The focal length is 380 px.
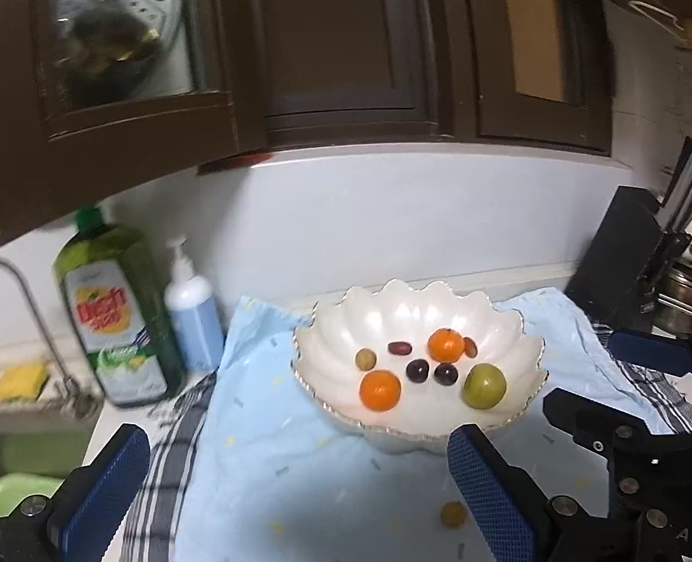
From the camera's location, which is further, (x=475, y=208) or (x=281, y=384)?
(x=475, y=208)

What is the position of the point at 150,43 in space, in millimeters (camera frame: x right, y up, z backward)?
(-200, 270, -311)

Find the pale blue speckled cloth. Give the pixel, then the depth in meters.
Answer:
(303, 518), 0.273 meters

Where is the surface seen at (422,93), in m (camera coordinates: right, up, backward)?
(0.136, 0.320, -0.577)

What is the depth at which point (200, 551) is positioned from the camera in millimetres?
233

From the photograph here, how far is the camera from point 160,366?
393mm

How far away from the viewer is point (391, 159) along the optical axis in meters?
0.47

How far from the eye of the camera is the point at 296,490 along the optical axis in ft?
0.98

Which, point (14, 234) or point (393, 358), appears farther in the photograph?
point (393, 358)

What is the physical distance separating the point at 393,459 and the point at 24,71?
44.8 centimetres

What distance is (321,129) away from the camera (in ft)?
1.82

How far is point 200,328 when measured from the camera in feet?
1.38

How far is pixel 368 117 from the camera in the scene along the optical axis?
57.6 centimetres

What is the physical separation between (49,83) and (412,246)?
1.537 ft

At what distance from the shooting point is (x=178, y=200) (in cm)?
42.2

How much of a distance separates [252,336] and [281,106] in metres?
0.36

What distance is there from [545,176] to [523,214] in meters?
0.08

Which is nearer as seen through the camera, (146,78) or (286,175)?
(146,78)
